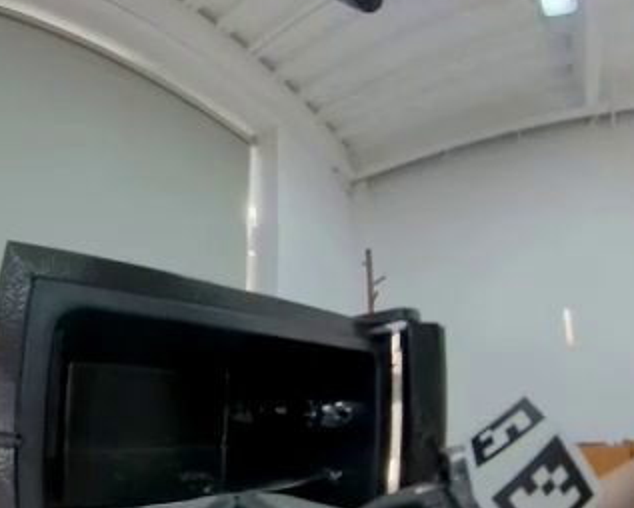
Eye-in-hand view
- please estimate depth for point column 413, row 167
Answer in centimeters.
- That's 280.4 centimeters.
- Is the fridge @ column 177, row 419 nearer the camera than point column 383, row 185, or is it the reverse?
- Closer: the fridge @ column 177, row 419
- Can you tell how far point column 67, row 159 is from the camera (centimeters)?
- About 102.0 centimeters from the camera.
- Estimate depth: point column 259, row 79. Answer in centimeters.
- It's about 192.9 centimeters away.
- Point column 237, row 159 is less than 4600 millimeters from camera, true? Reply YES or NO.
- YES
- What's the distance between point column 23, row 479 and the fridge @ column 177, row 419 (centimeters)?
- About 37.1 centimeters apart.
